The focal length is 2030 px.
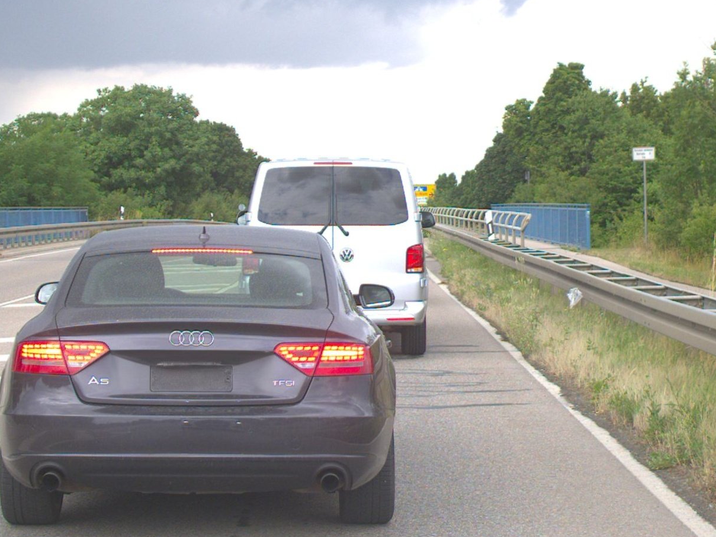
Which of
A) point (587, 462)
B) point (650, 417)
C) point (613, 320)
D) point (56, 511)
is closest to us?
point (56, 511)

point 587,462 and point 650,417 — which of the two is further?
point 650,417

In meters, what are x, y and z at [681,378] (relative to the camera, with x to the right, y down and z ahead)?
(2.40, 0.80, 15.01)

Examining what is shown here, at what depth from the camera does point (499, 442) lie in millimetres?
13093

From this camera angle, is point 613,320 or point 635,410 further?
point 613,320

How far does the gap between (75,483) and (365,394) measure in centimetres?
128

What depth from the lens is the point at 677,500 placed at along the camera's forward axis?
10573 mm

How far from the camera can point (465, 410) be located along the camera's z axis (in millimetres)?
15263

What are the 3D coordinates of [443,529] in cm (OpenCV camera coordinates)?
(40, 122, 956)

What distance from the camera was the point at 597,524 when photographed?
9.79 meters

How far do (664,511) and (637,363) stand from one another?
20.1 ft

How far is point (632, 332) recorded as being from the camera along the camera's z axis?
18.6 metres

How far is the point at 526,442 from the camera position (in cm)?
1310

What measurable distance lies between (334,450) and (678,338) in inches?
401

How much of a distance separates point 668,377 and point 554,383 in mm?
2533

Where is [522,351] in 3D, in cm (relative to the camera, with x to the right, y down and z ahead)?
(168, 85, 2078)

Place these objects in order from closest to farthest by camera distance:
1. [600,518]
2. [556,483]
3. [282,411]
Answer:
[282,411]
[600,518]
[556,483]

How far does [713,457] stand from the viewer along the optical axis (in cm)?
1122

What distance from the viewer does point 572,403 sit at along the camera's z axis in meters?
15.7

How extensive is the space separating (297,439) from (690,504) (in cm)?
281

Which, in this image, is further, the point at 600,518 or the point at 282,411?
the point at 600,518

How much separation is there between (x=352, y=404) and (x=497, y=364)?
10.7 m

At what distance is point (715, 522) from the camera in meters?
9.87
